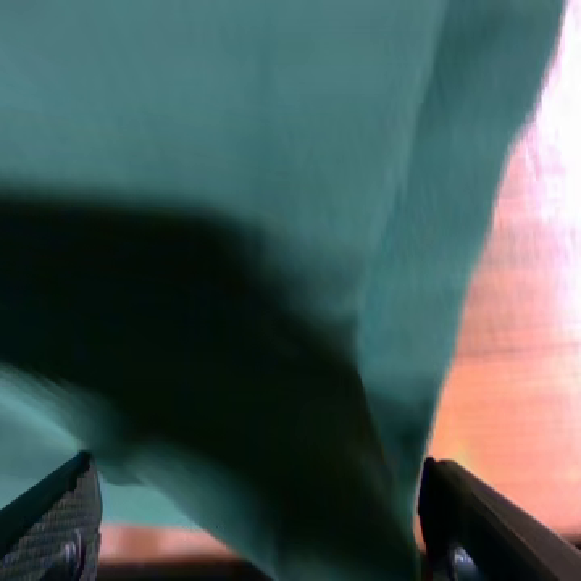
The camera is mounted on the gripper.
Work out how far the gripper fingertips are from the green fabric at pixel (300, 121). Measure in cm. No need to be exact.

6 cm

